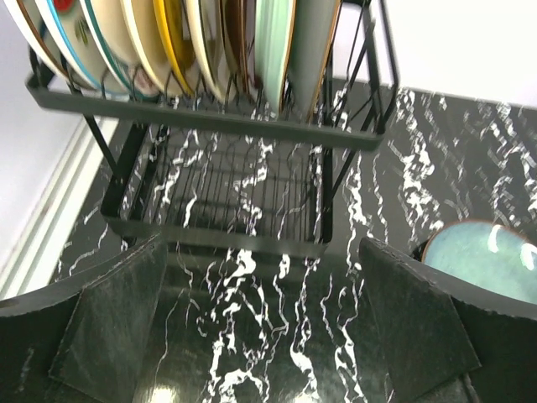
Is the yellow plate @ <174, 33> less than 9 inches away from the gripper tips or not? yes
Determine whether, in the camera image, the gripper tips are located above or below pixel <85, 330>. above
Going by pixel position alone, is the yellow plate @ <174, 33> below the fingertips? no
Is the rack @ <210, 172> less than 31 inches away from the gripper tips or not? yes
